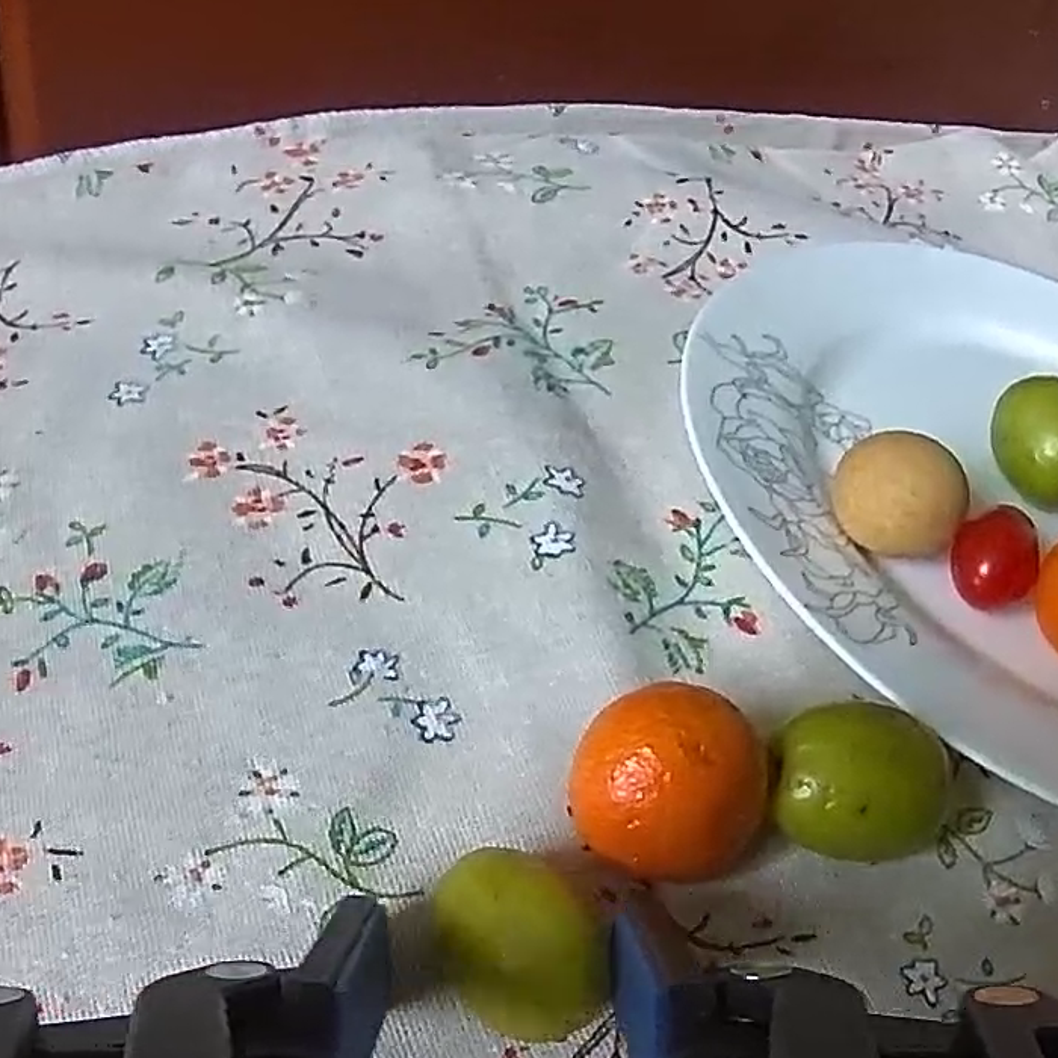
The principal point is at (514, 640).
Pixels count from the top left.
What is the 3D position of the small round orange citrus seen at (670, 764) relative to the camera, given as x, y, z in millimetres with axes x right, y up, z backward? -> (24, -16, -165)
